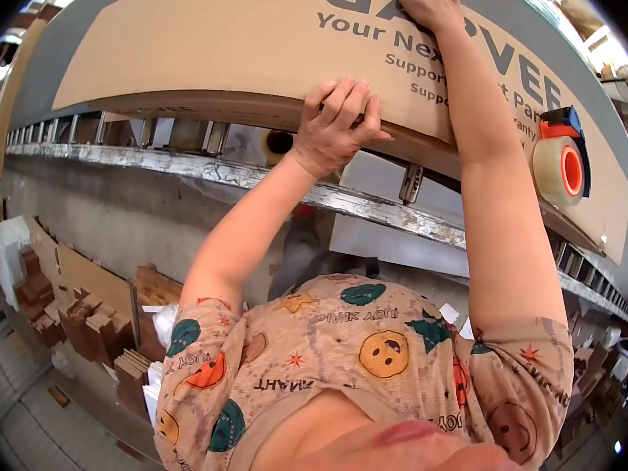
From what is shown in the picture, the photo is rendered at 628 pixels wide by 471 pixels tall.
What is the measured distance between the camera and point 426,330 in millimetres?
184

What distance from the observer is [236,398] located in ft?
0.510

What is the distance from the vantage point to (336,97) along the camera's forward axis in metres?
0.226

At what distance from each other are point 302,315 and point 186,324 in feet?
0.421

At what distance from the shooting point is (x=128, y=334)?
55.21 inches

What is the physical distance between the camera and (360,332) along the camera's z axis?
20.5 centimetres

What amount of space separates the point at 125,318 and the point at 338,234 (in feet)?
5.510

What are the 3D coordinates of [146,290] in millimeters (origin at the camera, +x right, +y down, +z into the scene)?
(-1131, 364, 1319)

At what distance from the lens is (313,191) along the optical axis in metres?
0.451

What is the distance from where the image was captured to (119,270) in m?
1.405

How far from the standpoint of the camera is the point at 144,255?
1.393m

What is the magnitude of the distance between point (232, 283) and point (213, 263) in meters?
0.035

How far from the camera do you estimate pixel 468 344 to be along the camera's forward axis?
146mm

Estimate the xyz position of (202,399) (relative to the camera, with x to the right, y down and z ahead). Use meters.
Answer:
(-0.093, 0.137, 0.152)

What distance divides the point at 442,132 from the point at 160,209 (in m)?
1.588

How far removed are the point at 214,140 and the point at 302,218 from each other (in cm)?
81.7

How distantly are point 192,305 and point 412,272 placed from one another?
4.213 ft

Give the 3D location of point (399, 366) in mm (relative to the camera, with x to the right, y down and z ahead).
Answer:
(68, 102, 162)
